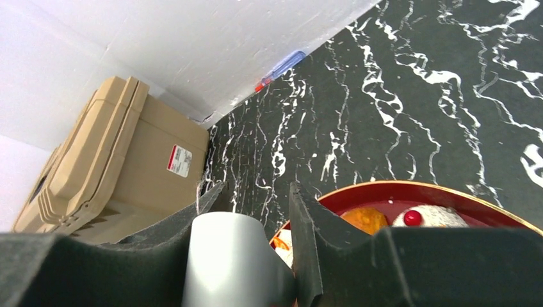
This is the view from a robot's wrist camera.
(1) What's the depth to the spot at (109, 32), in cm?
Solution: 47.3 cm
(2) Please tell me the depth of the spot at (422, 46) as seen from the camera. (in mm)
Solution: 304 mm
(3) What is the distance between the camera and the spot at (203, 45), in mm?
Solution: 485 mm
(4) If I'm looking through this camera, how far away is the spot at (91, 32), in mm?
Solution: 474 mm
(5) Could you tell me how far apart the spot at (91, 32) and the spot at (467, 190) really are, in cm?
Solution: 58.3 cm
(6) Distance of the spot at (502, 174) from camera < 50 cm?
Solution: yes
